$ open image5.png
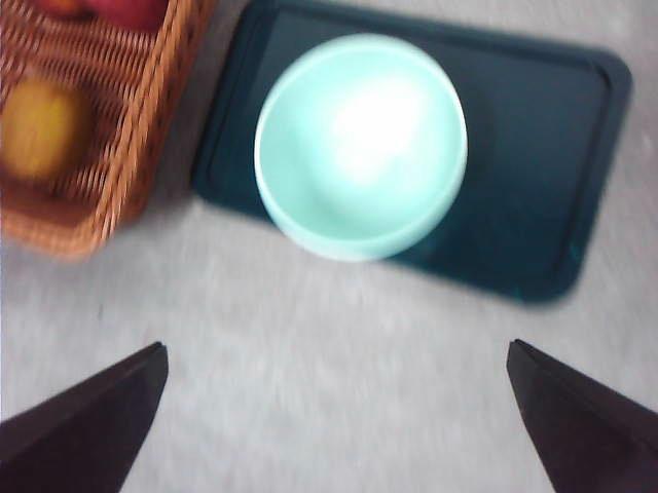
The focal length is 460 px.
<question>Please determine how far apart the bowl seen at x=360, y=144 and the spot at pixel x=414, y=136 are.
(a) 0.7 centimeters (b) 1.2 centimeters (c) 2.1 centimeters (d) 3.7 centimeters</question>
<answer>d</answer>
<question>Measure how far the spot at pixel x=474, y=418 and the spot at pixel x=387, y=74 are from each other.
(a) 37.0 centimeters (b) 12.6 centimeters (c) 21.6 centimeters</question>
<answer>c</answer>
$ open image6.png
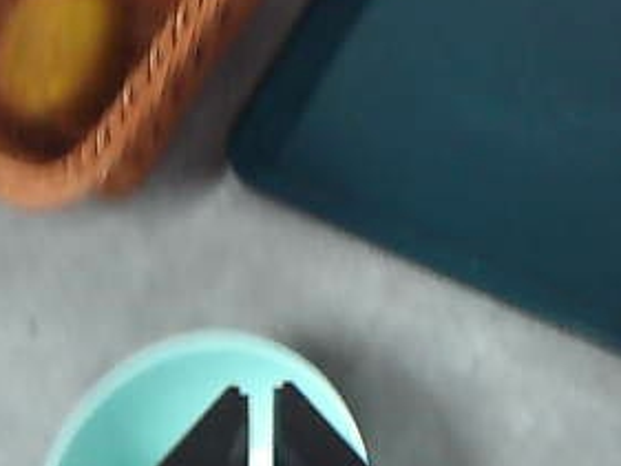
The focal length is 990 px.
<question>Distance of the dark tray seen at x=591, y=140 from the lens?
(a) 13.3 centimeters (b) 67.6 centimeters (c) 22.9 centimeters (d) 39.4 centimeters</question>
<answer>d</answer>
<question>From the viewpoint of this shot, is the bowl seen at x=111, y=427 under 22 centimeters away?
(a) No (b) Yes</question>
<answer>a</answer>
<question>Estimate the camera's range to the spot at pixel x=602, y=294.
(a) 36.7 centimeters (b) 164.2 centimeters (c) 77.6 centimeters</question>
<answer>a</answer>
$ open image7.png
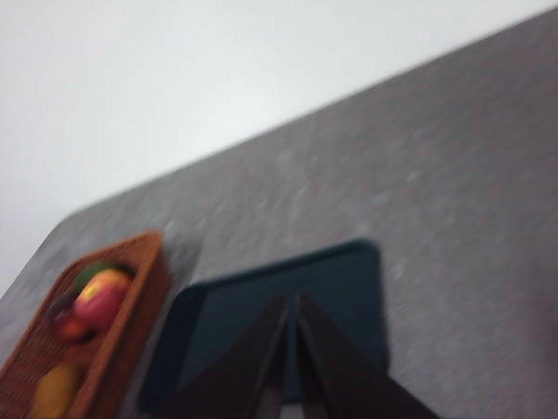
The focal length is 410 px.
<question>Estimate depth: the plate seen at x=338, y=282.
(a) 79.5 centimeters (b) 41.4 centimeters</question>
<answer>b</answer>
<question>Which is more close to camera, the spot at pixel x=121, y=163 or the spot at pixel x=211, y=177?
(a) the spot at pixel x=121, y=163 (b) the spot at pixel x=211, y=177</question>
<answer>b</answer>
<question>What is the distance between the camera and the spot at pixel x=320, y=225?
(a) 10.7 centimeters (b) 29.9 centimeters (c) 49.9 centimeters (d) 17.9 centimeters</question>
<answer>c</answer>
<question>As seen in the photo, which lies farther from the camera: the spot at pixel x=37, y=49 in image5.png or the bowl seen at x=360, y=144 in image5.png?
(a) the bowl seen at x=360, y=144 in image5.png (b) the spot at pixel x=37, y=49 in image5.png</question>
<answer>b</answer>
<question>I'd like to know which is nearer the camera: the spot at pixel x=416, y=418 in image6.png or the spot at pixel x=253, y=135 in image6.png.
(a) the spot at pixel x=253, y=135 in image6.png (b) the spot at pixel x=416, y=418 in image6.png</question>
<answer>b</answer>
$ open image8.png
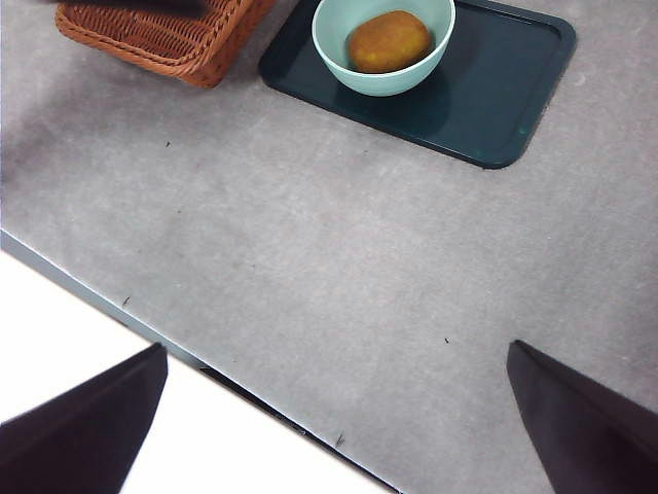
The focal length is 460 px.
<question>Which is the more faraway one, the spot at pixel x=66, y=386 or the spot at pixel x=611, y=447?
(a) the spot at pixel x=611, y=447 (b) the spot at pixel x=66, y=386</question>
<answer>b</answer>
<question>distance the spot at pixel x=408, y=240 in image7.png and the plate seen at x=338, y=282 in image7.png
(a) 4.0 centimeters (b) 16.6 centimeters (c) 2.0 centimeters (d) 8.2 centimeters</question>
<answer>d</answer>
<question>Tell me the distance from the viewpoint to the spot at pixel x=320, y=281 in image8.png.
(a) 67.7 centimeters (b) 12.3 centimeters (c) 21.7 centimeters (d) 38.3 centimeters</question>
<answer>d</answer>
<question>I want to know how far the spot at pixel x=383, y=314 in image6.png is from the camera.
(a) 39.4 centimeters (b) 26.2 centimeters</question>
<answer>a</answer>
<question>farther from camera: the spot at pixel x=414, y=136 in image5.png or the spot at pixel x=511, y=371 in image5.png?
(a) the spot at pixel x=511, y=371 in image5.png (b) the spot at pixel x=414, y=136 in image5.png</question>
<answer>b</answer>
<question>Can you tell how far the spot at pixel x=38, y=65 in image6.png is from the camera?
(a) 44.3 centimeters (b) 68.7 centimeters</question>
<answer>a</answer>
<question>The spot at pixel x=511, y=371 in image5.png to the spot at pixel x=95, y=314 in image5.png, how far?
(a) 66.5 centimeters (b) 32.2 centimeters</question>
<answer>b</answer>
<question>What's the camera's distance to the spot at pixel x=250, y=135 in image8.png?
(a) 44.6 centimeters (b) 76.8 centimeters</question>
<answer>a</answer>
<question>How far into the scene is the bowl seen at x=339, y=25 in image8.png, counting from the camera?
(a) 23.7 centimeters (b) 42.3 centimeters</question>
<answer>b</answer>
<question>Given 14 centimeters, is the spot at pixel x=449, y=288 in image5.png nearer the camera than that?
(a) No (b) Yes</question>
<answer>a</answer>
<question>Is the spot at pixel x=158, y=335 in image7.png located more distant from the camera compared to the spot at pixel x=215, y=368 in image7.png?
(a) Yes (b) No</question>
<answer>a</answer>
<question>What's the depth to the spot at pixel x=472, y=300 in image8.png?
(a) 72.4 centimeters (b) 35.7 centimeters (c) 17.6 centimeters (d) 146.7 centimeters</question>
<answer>b</answer>
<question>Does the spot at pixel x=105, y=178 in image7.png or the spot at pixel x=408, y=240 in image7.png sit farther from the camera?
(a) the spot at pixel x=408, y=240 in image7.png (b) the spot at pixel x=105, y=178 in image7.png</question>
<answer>b</answer>
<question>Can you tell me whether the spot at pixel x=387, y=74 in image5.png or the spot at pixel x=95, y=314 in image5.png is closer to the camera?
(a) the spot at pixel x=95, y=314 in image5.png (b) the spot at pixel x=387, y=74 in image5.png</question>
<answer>b</answer>
